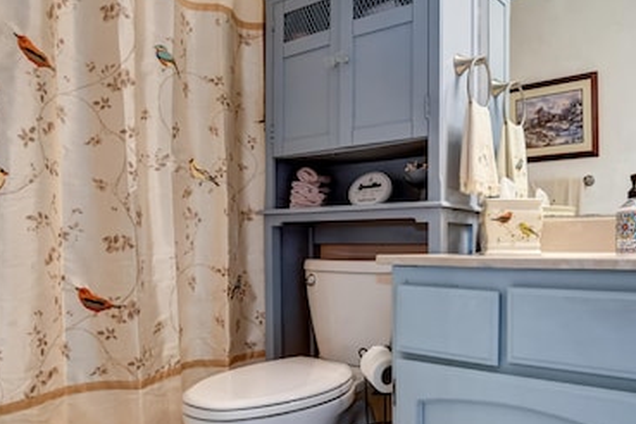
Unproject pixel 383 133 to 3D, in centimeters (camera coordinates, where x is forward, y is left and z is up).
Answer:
(149, -21, 24)

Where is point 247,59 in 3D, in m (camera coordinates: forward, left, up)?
(1.87, 0.24, 0.55)

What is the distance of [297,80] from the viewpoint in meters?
1.75

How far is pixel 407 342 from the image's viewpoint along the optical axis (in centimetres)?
111

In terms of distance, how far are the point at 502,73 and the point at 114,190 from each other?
124 centimetres

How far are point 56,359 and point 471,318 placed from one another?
109cm

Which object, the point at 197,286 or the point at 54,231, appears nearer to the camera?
the point at 54,231

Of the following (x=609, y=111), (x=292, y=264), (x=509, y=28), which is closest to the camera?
(x=609, y=111)

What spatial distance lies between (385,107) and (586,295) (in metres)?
0.86

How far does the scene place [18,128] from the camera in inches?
53.0

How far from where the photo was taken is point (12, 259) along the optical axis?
132cm

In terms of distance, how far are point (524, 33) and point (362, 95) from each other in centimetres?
58

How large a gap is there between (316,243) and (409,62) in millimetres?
834

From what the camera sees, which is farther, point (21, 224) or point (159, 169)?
point (159, 169)

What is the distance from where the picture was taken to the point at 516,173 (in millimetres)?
1451

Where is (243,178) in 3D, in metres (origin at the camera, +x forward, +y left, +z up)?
(1.85, 0.25, 0.12)

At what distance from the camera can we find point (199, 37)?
5.73ft

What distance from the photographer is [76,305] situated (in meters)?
1.45

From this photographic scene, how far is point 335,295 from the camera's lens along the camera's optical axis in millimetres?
1687

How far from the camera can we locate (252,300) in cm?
183

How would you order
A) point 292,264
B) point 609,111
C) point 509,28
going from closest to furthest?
point 609,111 → point 509,28 → point 292,264

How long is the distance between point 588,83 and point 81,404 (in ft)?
5.63
